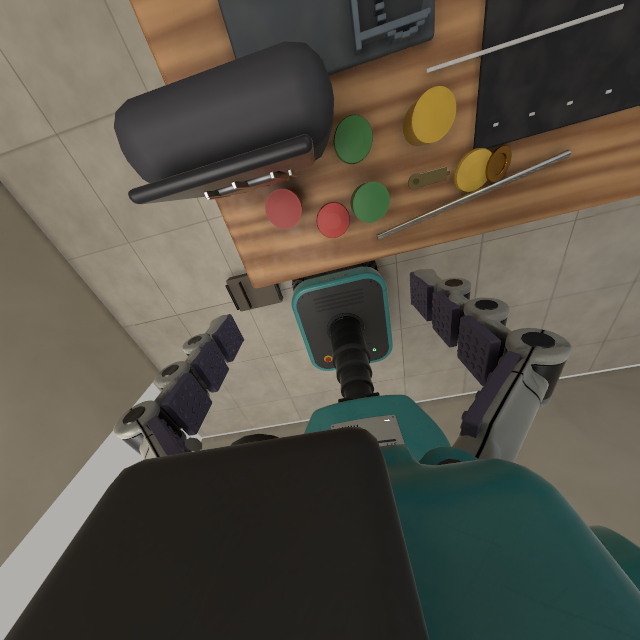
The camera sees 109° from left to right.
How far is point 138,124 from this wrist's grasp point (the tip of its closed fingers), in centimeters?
24.0

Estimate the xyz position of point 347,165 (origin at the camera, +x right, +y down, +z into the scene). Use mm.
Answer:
(49, -275, 401)

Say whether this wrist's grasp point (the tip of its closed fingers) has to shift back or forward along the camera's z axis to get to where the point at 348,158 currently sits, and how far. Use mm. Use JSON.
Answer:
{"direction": "forward", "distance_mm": 239}

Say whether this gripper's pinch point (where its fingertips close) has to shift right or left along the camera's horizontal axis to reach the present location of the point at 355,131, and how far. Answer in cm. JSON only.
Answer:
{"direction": "right", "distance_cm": 5.8}

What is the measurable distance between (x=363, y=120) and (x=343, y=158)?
5.8 centimetres

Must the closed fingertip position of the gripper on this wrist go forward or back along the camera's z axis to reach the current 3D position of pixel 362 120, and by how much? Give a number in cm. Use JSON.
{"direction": "forward", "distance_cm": 21.4}

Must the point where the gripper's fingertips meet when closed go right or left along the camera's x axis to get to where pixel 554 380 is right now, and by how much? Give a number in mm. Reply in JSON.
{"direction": "right", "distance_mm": 72}

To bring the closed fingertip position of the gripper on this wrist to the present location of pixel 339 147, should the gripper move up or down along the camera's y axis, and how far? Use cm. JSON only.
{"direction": "up", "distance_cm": 28.3}

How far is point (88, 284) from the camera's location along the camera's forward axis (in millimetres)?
1290

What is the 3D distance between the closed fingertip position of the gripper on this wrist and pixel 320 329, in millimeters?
1034

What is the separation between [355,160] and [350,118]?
5.7 centimetres

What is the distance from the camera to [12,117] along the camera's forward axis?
0.917 meters

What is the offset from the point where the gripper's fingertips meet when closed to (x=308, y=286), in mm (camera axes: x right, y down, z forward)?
(-55, -151, 918)

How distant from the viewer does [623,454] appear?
1.279 metres

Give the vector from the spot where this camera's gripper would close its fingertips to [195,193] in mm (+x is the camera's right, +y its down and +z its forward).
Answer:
(-128, -122, 82)

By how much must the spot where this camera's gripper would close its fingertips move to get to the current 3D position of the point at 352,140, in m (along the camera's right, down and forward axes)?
(0.054, -0.289, 0.224)

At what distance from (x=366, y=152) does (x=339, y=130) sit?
0.182 ft

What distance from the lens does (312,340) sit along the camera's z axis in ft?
3.996

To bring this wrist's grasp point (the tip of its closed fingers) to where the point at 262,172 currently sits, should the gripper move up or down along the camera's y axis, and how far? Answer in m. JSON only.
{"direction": "up", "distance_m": 0.134}

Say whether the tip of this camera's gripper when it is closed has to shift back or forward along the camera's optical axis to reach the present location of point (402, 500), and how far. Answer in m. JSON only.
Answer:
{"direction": "back", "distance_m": 0.115}
